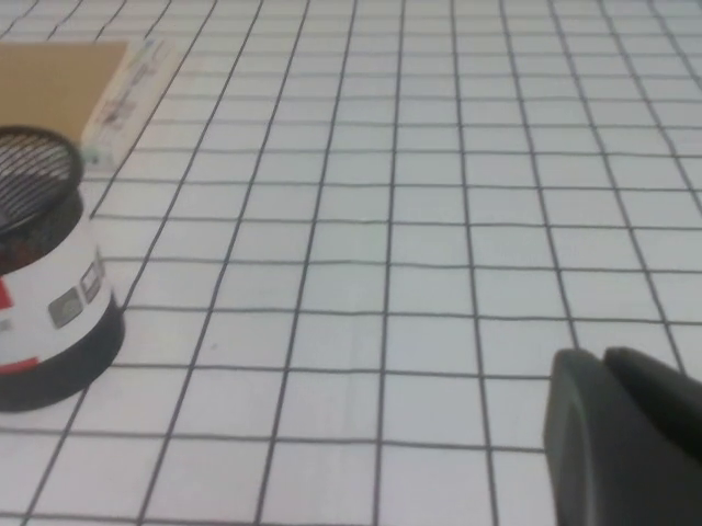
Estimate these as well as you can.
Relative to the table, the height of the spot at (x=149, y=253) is 0.0 cm.
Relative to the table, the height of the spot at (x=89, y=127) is 2.0 cm.
